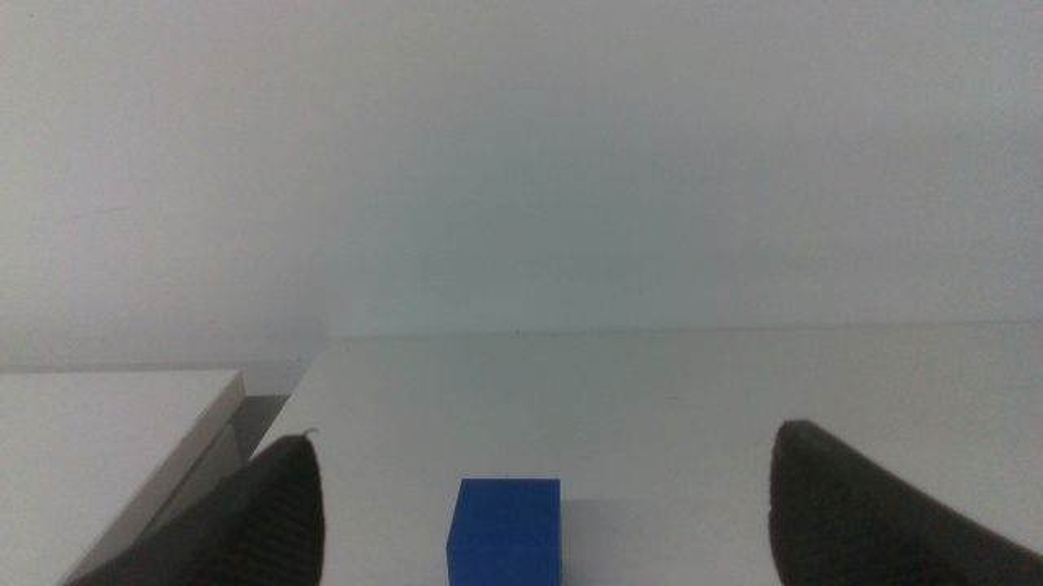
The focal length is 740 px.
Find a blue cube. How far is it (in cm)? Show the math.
Position in the image: (507, 526)
Opposite edges: (450, 532), (561, 532)
Apparent size = 561 - 450 = 111 px
Real size ≈ 5.2 cm
Distance = focal length × real size / apparent size = 740 × 5.2 / 111 = 34.7 cm
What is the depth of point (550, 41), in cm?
56.8
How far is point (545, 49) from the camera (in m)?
0.570
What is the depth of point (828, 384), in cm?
55.4
